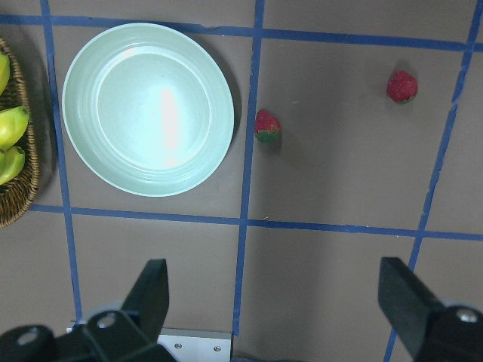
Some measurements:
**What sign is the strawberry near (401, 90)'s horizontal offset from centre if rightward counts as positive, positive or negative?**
Positive

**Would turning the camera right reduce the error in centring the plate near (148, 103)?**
No

